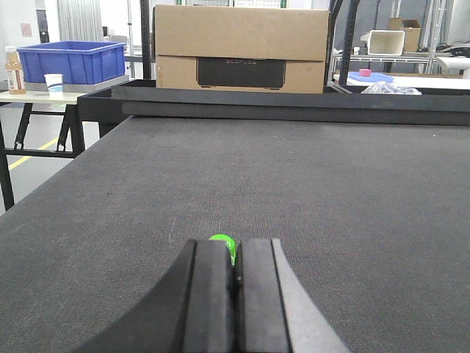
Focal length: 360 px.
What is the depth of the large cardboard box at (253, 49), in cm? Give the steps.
Real size ≈ 44.9 cm
Opposite edges: (153, 45), (324, 52)
Size in pixels = √((324 − 153)² + (52 − 45)²) = 171 px
Distance from the camera = focal length × real size ÷ size in pixels = 360 × 44.9 ÷ 171 = 94.5 cm
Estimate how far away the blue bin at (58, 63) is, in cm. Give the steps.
Real size ≈ 44.2 cm
Opposite edges: (21, 63), (124, 63)
Size in pixels = 124 − 21 = 103 px
Distance from the camera = focal length × real size ÷ size in pixels = 360 × 44.2 ÷ 103 = 154.5 cm
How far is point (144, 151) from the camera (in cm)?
71.8
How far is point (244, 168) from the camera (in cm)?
63.9
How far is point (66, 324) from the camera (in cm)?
29.7
